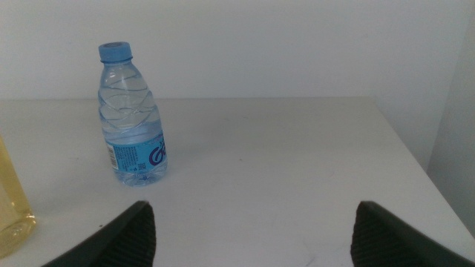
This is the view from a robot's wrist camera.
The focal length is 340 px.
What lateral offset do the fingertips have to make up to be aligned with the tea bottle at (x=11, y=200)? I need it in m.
Left by 0.220m.
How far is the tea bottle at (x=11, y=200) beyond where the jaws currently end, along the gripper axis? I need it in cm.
17.4cm.
